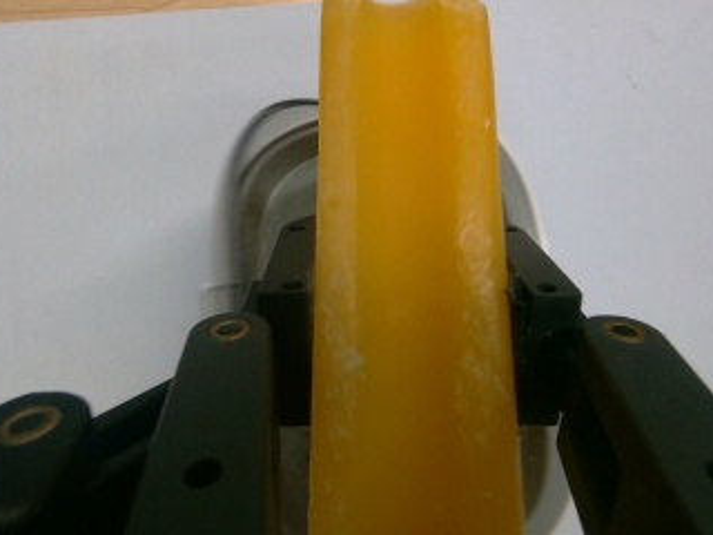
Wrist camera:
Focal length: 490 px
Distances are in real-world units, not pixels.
The straight-line distance between the point at (125, 212) and the point at (573, 90) is 188 millimeters.
The straight-line distance between the point at (491, 467) and the point at (413, 159) is 51 millimeters.
The straight-line distance between the point at (522, 261) and the point at (125, 34) is 168 millimeters.
In this image, the depth of the point at (413, 159) is roughly 84 millimeters.
Of the point at (125, 34) and the point at (573, 90), the shallower in depth is the point at (125, 34).
From where the picture was taken, the point at (522, 261) is about 90 millimeters away.
From the lens, the point at (562, 94) is about 207 millimeters away.
